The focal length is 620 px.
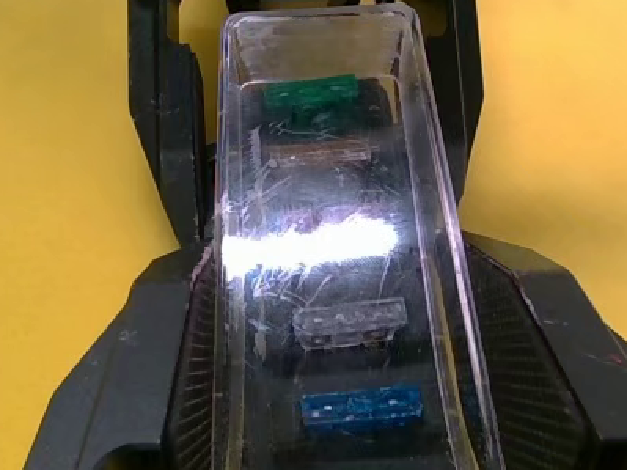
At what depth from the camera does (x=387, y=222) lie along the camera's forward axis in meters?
0.102

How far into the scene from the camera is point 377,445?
85 millimetres

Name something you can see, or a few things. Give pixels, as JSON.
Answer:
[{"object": "clear cover", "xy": [352, 297]}]

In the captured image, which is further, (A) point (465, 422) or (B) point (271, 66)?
(B) point (271, 66)

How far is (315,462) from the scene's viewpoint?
85 millimetres

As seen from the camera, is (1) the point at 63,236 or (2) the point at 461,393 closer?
(2) the point at 461,393

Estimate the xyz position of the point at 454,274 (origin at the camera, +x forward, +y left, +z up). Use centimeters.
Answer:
(9.4, -2.1, -0.6)

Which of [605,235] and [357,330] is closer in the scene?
[357,330]

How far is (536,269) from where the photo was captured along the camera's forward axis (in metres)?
0.083

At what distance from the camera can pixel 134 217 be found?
5.57 inches

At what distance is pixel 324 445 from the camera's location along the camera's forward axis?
0.281 feet

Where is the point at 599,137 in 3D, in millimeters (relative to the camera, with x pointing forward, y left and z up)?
(171, -78, 27)

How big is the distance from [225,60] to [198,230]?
0.113ft

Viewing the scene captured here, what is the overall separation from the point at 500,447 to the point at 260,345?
35 mm

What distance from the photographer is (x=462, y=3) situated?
0.136 m

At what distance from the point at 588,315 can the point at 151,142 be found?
0.089m

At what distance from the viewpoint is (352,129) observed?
111 millimetres
